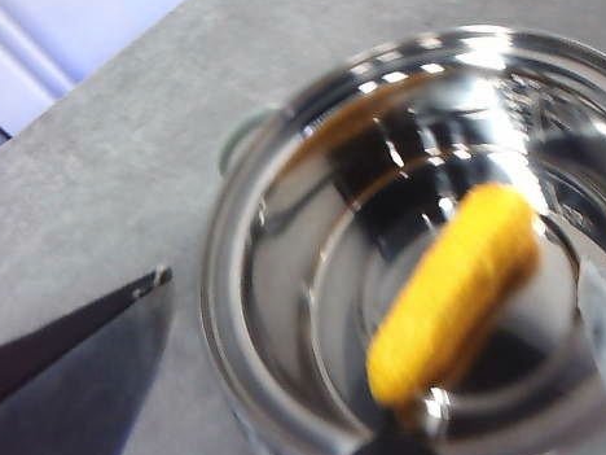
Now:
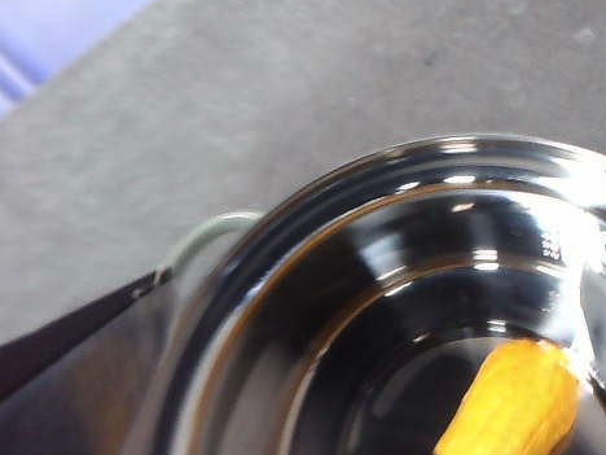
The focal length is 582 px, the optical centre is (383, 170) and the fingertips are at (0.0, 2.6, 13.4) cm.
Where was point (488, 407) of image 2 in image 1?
[466, 225]
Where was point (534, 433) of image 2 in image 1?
[499, 241]
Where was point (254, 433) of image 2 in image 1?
[301, 258]
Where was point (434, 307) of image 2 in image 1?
[430, 185]
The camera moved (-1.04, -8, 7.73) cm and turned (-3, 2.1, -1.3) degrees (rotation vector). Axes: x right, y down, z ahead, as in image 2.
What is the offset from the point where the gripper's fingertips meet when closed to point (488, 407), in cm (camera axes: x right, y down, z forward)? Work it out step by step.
Same point in image 1: (466, 225)
Lens distortion: small
Corrected for the turn = (466, 225) rotated by (3, -2.1, 1.3) degrees = (443, 196)
Parallax in y = 196 - 407 = -211 px
Pixels from centre = 196 - 170 = 26 px
Depth = (focal length · move down - pixels from centre · move ahead) / parallax = (582 · (-8) - 26 · 7.73) / (-211) = (-4656 - 200.98) / (-211) = -4856.98 / (-211) = 23.0 cm
Right of the camera = (x - centre x) · depth / focal length = (488 - 383) · 23.0 / 582 = 4.1 cm
Down from the camera = (y - centre y) · depth / focal length = (407 - 170) · 23.0 / 582 = 9.4 cm
Offset = (right, down, depth) - fingertips = (4.1, 9.4, 23.0) - (0.0, 2.6, 13.4) = (4.1, 6.8, 9.6) cm
Would closing now pinch that exact spot? no
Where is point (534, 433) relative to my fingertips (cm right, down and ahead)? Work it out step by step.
Same point in image 1: (499, 241)
Lens distortion: small
Corrected for the turn = (499, 241) rotated by (3, -2.1, 1.3) degrees = (475, 212)
Parallax in y = 212 - 433 = -221 px
Pixels from centre = 212 - 170 = 42 px
Depth = (focal length · move down - pixels from centre · move ahead) / parallax = (582 · (-8) - 42 · 7.73) / (-221) = (-4656 - 324.66) / (-221) = -4980.66 / (-221) = 22.5 cm
Right of the camera = (x - centre x) · depth / focal length = (534 - 383) · 22.5 / 582 = 5.8 cm
Down from the camera = (y - centre y) · depth / focal length = (433 - 170) · 22.5 / 582 = 10.2 cm
Offset = (right, down, depth) - fingertips = (5.8, 10.2, 22.5) - (0.0, 2.6, 13.4) = (5.8, 7.6, 9.1) cm
Would closing now pinch that exact spot? no
